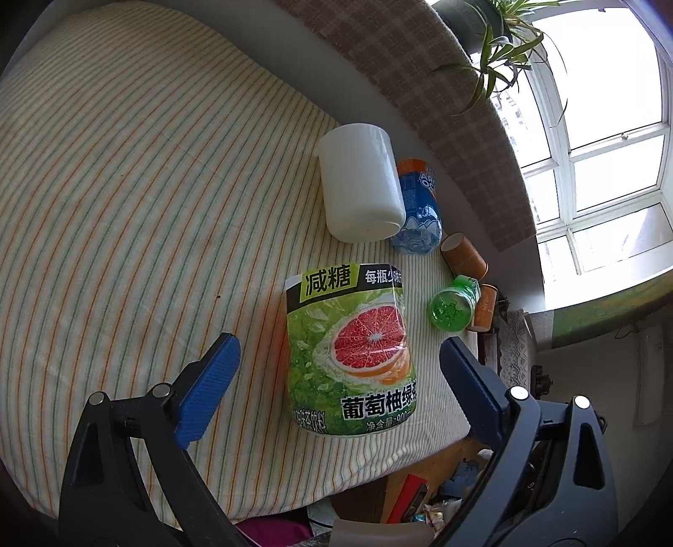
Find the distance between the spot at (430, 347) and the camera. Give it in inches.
13.2 inches.
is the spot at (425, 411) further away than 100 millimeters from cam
Yes.
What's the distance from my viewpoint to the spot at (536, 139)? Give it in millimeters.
965 millimeters.
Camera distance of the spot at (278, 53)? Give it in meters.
0.237 meters.
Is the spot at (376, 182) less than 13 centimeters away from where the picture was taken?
No.
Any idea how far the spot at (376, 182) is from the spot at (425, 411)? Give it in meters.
0.290 meters.
